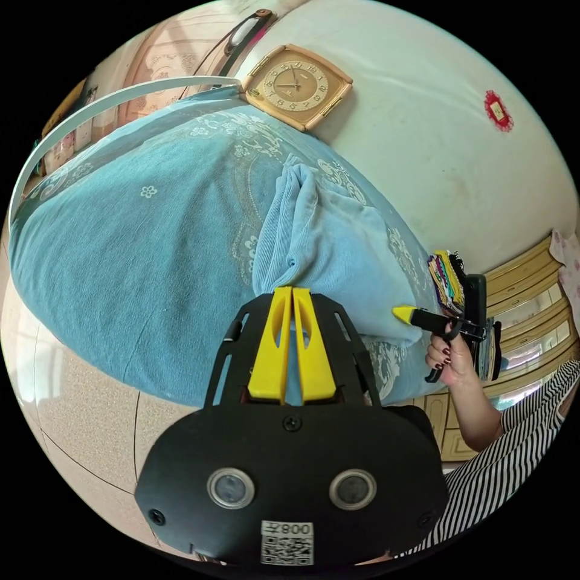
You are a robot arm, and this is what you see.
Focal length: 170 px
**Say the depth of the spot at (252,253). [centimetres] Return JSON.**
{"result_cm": 22.1}

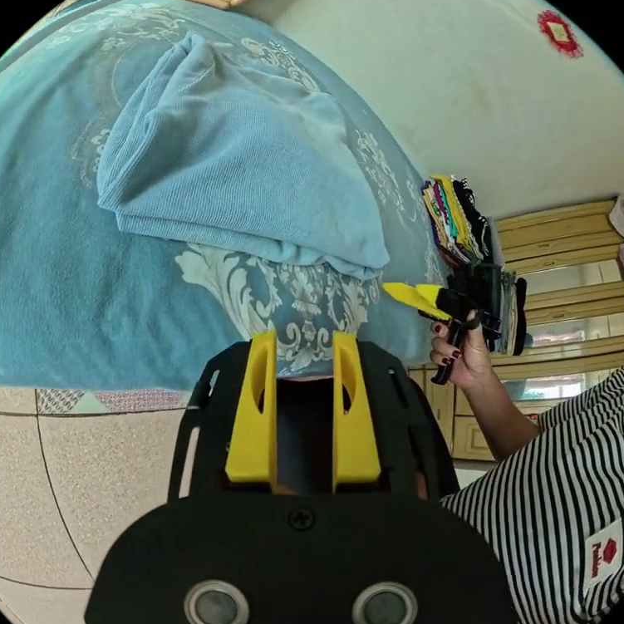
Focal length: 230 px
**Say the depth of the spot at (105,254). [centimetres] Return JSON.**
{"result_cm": 12.7}

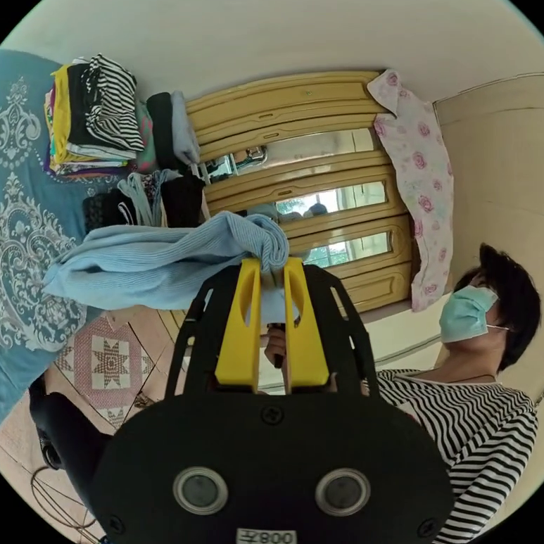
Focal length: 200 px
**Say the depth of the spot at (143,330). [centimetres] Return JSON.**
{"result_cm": 129.7}

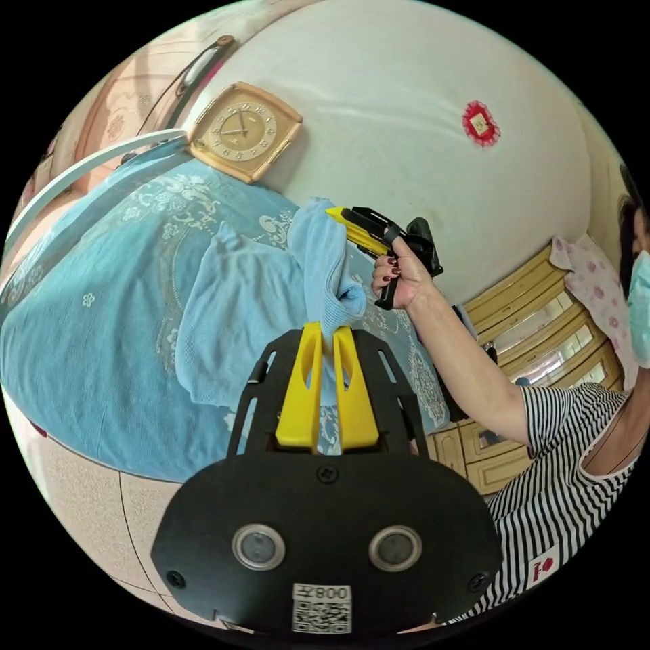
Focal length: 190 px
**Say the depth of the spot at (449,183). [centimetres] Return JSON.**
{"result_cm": 75.1}

